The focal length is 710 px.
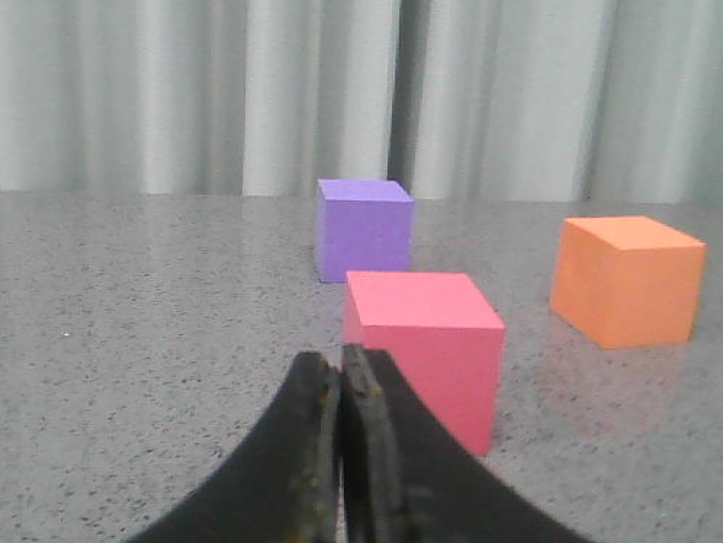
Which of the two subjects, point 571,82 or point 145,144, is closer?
point 145,144

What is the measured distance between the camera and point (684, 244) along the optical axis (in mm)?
421

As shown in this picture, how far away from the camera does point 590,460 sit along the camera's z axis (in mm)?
319

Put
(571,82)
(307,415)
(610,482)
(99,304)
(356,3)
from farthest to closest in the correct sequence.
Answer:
1. (571,82)
2. (356,3)
3. (99,304)
4. (610,482)
5. (307,415)

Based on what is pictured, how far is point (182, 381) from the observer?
0.357m

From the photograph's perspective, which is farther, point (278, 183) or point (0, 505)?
point (278, 183)

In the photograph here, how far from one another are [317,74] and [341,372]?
2.036 ft

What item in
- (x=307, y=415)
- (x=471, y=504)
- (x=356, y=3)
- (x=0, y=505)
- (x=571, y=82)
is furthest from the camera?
(x=571, y=82)

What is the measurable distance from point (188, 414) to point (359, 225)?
198mm

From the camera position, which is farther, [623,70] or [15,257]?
[623,70]

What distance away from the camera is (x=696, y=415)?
363 mm

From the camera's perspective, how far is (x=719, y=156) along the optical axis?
0.818m

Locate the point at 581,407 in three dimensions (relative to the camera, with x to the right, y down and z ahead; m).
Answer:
(0.109, 0.067, 0.362)

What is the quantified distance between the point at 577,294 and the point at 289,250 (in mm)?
219

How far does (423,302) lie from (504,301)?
0.619 feet

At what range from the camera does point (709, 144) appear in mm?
801

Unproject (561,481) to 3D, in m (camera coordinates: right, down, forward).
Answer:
(0.082, 0.087, 0.304)

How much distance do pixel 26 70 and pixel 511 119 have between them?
0.481m

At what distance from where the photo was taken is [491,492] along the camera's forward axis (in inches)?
3.06

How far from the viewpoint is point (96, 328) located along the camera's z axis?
1.329 feet

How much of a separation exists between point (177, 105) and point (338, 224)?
28.0 cm

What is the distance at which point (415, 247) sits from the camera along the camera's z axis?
586mm

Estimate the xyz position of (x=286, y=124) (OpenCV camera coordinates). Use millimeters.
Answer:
(-74, -146, 698)
